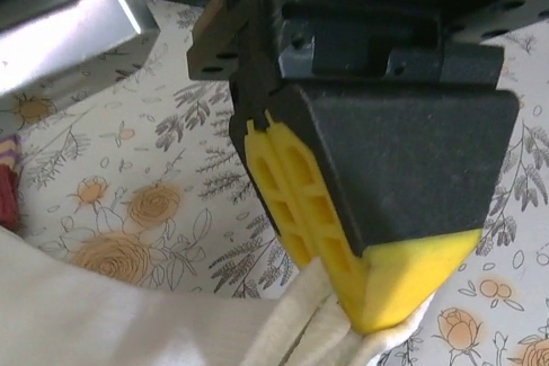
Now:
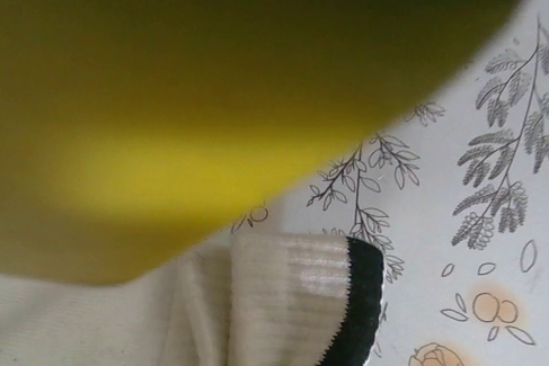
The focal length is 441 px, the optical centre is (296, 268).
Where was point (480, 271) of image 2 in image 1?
[484, 268]
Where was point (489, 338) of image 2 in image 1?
[492, 306]
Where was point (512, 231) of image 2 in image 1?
[506, 245]
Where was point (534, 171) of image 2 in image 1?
[522, 210]
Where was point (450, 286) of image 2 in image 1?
[464, 276]
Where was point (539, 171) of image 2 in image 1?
[525, 210]
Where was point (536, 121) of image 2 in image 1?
[522, 180]
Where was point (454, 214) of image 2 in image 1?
hidden
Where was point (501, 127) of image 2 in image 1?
[497, 185]
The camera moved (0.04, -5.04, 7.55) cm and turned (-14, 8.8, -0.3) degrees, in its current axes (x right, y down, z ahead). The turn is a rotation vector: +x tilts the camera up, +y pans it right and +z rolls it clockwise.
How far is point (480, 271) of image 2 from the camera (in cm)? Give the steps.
In image 1: (484, 268)
Lens distortion: small
Without the rotation = (484, 268) rotated by (14, -8.8, 0.3) degrees = (413, 162)
Shift in y = 162 - 271 = -109 px
Pixels from centre = 162 - 268 = -106 px
Depth = (focal length * move down - pixels from centre * move ahead) / shift = (441 * (-5.04) - (-106) * 7.55) / (-109) = (-2222.64 - (-800.3)) / (-109) = -1422.34 / (-109) = 13.0 cm
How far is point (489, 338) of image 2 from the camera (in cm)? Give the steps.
In image 1: (492, 306)
Lens distortion: small
Without the rotation = (492, 306) rotated by (14, -8.8, 0.3) degrees = (417, 199)
Shift in y = 199 - 338 = -139 px
Pixels from centre = 199 - 268 = -69 px
Depth = (focal length * move down - pixels from centre * move ahead) / shift = (441 * (-5.04) - (-69) * 7.55) / (-139) = (-2222.64 - (-520.95)) / (-139) = -1701.69 / (-139) = 12.2 cm
